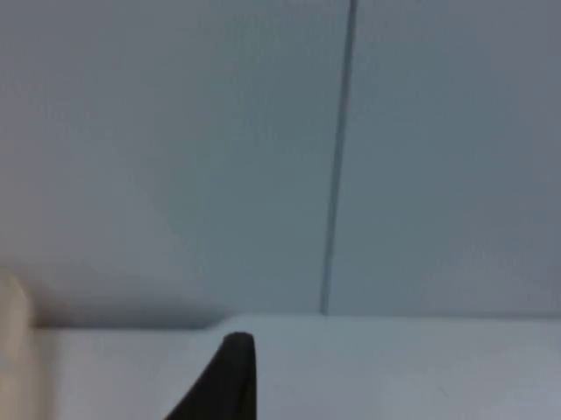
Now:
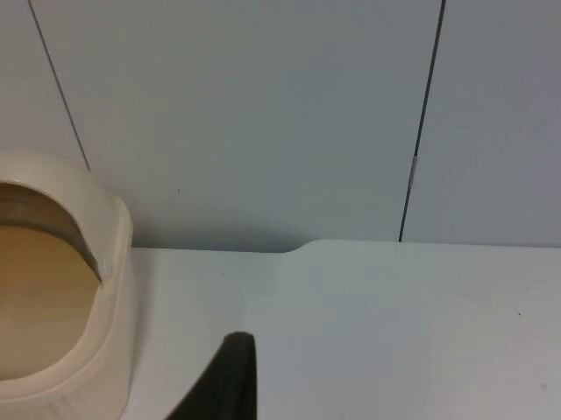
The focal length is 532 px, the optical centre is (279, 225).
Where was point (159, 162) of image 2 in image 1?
[66, 237]
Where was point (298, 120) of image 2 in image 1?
[213, 195]
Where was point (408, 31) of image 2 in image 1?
[317, 113]
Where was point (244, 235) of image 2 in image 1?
[161, 312]
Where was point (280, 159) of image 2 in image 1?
[196, 234]
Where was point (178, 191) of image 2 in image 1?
[87, 267]
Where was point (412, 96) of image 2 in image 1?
[325, 173]
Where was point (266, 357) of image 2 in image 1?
out of view
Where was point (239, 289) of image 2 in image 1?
[153, 372]
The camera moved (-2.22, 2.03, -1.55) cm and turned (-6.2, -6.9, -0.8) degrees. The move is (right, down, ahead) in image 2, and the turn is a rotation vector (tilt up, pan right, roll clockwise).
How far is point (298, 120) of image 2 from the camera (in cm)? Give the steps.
Match in image 1: (213, 195)
Lens distortion: small
Corrected for the turn = (213, 195) rotated by (6.2, 6.9, 0.8) degrees = (278, 137)
Shift in x = 278 − 298 = -20 px
Pixels from centre = 278 − 279 = -1 px
Depth = (focal length × move right − pixels from centre × move ahead) ÷ shift = (532 × (-2.22) − (-1) × (-1.55)) ÷ (-20) = (-1181.04 − 1.55) ÷ (-20) = -1182.59 ÷ (-20) = 59.1 cm
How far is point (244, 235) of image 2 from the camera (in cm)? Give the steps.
Match in image 1: (161, 312)
Lens distortion: small
Corrected for the turn = (161, 312) rotated by (6.2, 6.9, 0.8) degrees = (227, 251)
Shift in x = 227 − 244 = -17 px
Pixels from centre = 227 − 279 = -52 px
Depth = (focal length × move right − pixels from centre × move ahead) ÷ shift = (532 × (-2.22) − (-52) × (-1.55)) ÷ (-17) = (-1181.04 − 80.6) ÷ (-17) = -1261.64 ÷ (-17) = 74.2 cm
